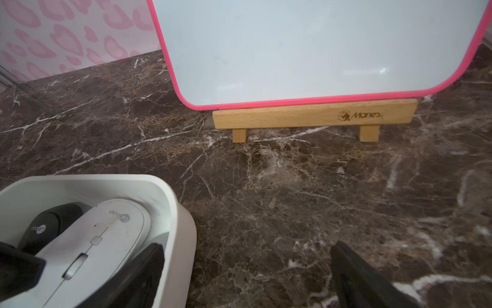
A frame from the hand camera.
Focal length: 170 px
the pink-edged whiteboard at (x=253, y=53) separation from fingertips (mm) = 164
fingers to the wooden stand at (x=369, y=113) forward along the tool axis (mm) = 97
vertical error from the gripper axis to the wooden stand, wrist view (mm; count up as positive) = 48
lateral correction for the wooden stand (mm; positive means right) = 115
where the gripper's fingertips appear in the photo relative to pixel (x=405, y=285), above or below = above
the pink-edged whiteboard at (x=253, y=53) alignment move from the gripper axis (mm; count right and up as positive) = 8, 96
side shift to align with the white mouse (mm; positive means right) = -135
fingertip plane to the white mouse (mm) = 36
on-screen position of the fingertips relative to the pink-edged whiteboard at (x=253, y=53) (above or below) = below
